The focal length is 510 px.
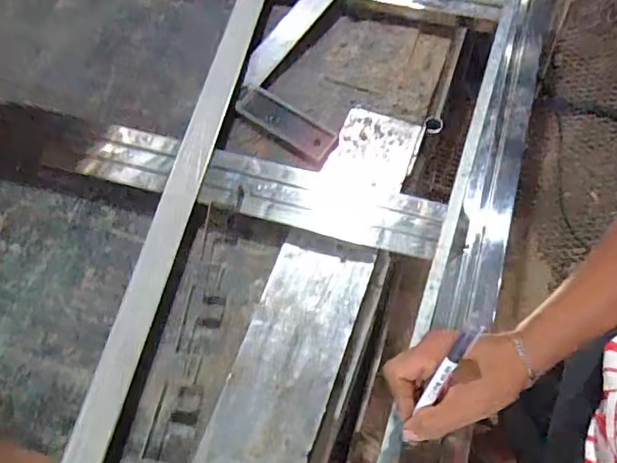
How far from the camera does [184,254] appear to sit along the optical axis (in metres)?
0.62

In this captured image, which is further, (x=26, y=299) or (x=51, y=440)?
(x=26, y=299)

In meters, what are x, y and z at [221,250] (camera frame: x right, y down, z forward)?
(-0.104, 0.024, 0.626)

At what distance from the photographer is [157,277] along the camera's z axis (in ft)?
1.98

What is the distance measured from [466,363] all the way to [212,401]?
10.95 inches

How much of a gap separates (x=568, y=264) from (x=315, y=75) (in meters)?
1.02

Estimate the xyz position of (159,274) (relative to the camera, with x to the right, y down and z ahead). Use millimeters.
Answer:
(-173, 51, 604)

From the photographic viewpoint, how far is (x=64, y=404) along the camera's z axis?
0.56 m

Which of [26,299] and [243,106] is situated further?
[243,106]

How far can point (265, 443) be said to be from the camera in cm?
52.2

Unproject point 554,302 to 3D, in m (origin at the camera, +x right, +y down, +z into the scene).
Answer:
(0.206, 0.059, 0.420)

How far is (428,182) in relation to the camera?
61.54 inches

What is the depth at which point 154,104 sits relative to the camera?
746 mm

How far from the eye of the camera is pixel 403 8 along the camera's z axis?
756 mm

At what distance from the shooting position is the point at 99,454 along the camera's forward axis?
0.51 m

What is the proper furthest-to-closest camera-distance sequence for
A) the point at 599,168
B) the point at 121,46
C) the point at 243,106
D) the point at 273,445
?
the point at 599,168 → the point at 121,46 → the point at 243,106 → the point at 273,445

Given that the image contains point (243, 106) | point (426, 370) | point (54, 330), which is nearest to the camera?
point (426, 370)

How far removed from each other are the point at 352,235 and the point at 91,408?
329mm

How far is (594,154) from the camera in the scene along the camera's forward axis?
1.58 m

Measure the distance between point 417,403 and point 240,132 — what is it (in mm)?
426

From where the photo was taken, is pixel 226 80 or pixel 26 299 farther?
pixel 226 80

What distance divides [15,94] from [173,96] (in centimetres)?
23.6

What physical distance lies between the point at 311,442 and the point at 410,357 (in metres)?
0.17
